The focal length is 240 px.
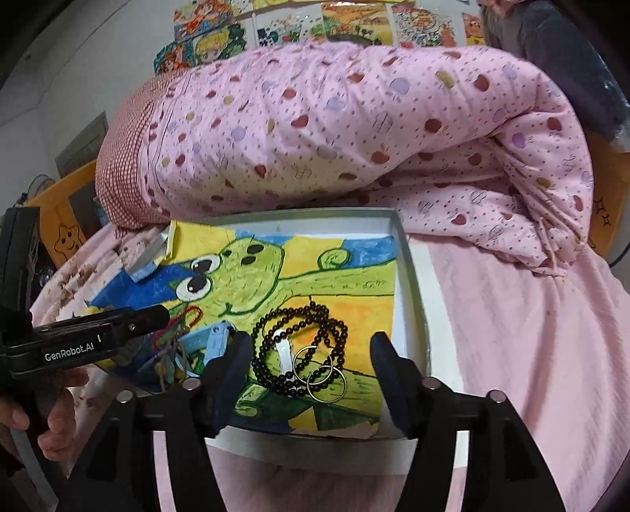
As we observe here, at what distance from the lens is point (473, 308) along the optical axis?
190mm

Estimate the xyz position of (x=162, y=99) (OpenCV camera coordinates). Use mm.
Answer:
(-282, -332, 305)

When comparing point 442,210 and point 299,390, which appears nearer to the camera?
point 299,390

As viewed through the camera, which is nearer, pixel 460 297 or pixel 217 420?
pixel 217 420

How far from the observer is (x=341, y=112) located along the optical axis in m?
0.195

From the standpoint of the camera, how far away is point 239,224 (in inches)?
12.92

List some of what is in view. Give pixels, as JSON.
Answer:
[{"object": "bead necklace", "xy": [299, 327]}]

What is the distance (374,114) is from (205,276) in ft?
0.874

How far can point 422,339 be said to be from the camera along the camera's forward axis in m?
0.152

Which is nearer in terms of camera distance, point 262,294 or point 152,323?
point 152,323

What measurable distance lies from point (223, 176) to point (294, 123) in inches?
4.76

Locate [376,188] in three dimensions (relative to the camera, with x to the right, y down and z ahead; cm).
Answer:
(9.0, -11.8, 31.0)

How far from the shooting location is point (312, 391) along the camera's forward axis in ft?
0.530

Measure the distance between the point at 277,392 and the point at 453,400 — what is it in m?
0.134

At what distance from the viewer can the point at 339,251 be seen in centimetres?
28.2

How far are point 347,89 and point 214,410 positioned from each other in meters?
0.264

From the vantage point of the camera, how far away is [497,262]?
0.223 metres

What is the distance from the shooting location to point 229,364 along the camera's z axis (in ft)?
0.278
